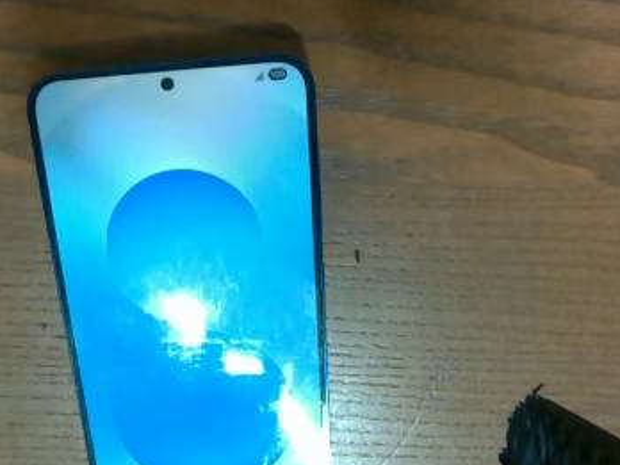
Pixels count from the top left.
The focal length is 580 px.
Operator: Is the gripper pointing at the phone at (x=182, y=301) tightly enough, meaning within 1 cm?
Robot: no
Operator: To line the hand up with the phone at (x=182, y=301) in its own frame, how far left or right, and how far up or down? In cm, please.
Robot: left: 1.3 and down: 2.2
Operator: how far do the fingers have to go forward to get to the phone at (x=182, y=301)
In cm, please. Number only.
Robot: 6.9
